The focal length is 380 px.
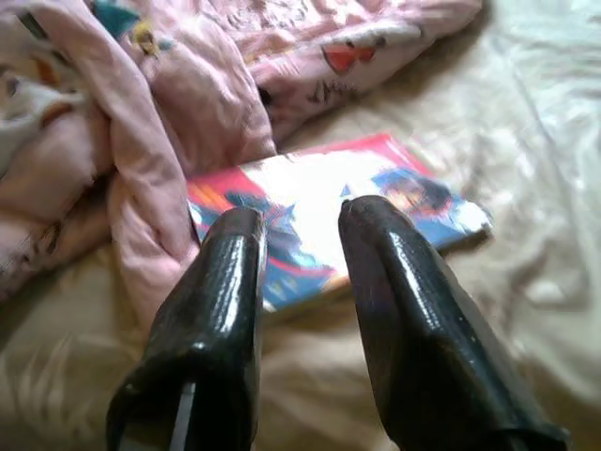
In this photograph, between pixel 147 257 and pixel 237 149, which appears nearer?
pixel 147 257

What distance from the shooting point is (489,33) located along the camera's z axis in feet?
1.780

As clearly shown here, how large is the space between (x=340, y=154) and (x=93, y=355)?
0.251 metres

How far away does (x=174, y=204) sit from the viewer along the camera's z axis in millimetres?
274

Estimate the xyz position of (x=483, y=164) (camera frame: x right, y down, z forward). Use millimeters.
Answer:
(165, -50, 340)

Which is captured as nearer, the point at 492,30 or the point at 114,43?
the point at 114,43

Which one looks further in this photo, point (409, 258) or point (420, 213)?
point (420, 213)

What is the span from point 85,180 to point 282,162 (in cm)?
15.6

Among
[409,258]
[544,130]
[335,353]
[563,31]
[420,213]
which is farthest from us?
[563,31]

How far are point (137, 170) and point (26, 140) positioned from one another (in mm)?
80

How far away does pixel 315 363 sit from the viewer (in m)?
0.225

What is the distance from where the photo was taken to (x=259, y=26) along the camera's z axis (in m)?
0.577

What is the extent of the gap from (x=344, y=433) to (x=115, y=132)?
25.7 cm

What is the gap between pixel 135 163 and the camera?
27.7 centimetres

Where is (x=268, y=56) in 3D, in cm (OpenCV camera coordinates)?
(-3.5, -17.8, 41.0)

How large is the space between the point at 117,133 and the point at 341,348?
0.721ft

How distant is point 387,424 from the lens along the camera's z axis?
0.074 metres

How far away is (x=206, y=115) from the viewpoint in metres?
0.323

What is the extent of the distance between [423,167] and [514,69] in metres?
0.249

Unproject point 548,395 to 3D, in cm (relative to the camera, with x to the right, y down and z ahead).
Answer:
(13.9, 9.7, 21.0)

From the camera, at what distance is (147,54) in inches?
12.79

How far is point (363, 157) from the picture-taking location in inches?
13.74

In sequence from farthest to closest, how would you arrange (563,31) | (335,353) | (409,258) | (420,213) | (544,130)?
(563,31)
(544,130)
(420,213)
(335,353)
(409,258)
